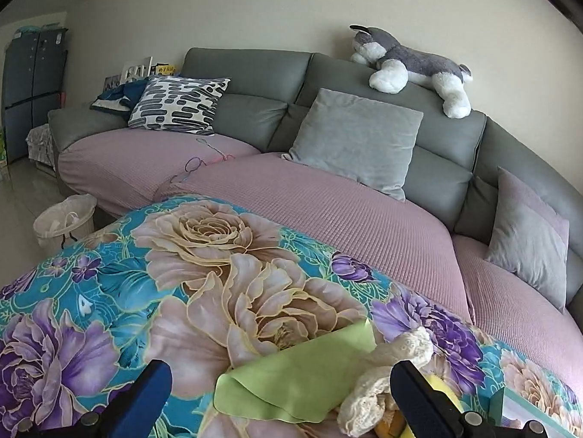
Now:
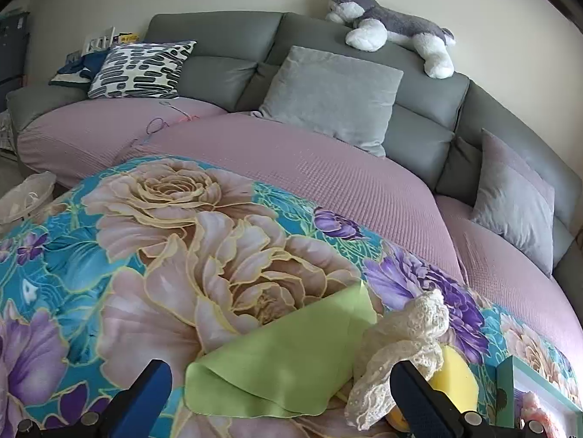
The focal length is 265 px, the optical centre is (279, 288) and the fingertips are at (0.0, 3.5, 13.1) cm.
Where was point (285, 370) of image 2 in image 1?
[295, 386]
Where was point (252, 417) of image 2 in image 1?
[265, 420]
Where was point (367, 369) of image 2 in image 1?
[355, 386]
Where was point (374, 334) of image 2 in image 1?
[365, 360]
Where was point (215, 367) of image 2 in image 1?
[240, 379]
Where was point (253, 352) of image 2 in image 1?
[270, 370]
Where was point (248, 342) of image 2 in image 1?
[268, 362]
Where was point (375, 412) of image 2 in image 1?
[361, 421]
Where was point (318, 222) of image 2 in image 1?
[335, 266]
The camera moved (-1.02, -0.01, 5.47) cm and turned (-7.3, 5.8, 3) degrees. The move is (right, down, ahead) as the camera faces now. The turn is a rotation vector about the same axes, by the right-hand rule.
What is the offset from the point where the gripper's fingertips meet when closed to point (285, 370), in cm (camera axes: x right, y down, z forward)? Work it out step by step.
Match in image 1: (295, 386)
Lens distortion: too large to triangulate
Depth by eye: about 18.5 cm
Right of the camera: about 0.5 cm
Down from the camera: about 6.0 cm
From the fingertips = (right, down, depth) - fingertips = (0.5, 6.0, 18.5) - (0.0, 3.5, 13.1) = (0.5, 2.5, 5.4) cm
Would closing now pinch that exact spot? no
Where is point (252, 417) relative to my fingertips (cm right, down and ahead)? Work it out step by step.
Match in image 1: (265, 420)
Lens distortion: too large to triangulate
Depth by eye: about 16.5 cm
Right of the camera: about -1.8 cm
Down from the camera: about 8.9 cm
From the fingertips = (right, down, depth) - fingertips = (-1.8, 8.9, 16.5) - (0.0, 3.5, 13.1) = (-1.8, 5.4, 3.4) cm
Would closing now pinch that exact spot? no
